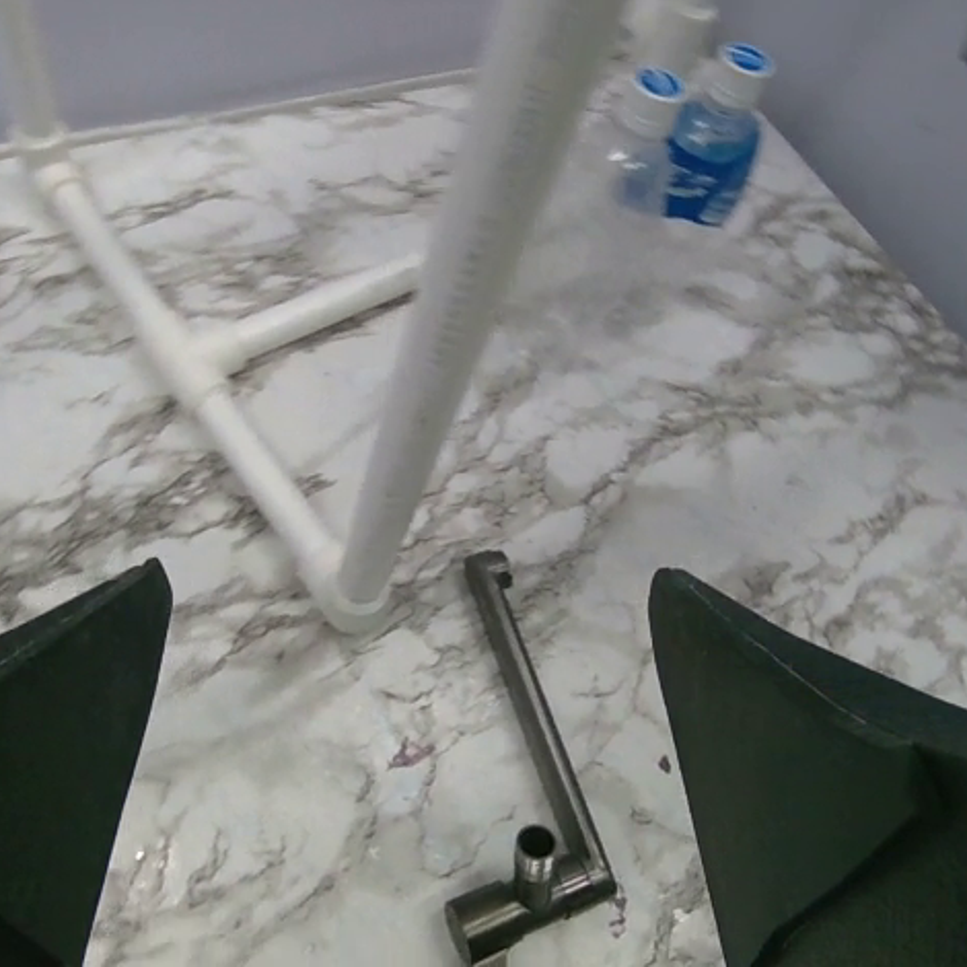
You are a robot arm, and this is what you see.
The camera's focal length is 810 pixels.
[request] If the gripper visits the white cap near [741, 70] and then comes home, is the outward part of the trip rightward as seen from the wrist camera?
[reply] yes
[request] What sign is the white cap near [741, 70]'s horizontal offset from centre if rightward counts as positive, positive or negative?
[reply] positive
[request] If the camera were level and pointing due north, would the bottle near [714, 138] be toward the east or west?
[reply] east
